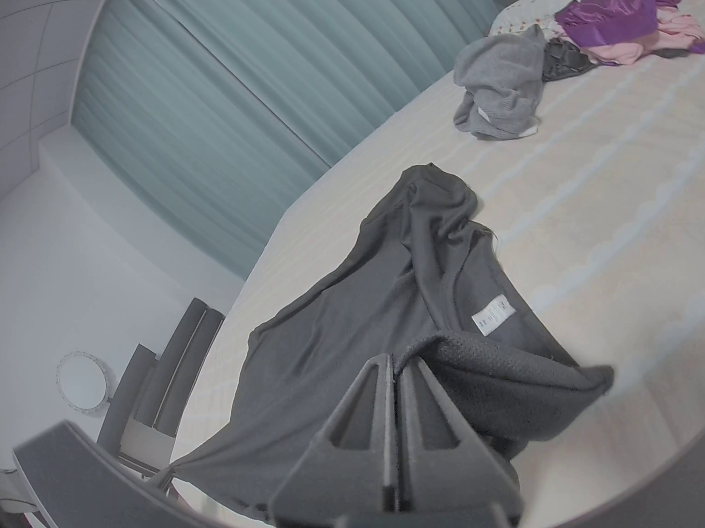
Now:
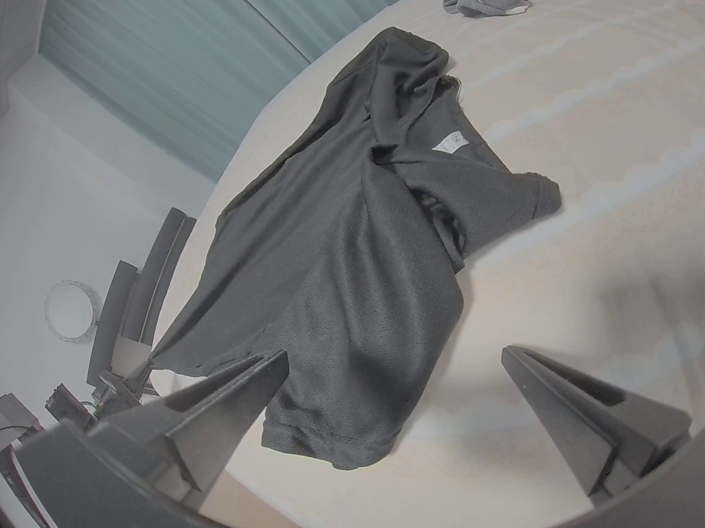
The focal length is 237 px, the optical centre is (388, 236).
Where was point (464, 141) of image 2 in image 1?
[511, 308]
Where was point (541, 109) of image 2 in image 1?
[577, 269]
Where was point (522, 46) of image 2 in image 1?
[545, 183]
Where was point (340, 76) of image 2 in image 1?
[373, 215]
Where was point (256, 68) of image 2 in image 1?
[278, 171]
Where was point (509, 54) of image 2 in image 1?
[535, 194]
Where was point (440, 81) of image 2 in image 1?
[475, 232]
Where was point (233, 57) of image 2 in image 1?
[256, 160]
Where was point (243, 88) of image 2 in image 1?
[266, 189]
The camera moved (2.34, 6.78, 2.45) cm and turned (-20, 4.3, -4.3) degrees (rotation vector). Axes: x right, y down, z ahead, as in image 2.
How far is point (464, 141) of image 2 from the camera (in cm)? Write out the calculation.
Match in image 1: (511, 308)
Lens distortion: too large to triangulate
Depth by eye ≈ 15.7 cm
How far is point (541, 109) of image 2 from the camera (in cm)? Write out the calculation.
Match in image 1: (577, 269)
Lens distortion: too large to triangulate
Depth by eye ≈ 13.3 cm
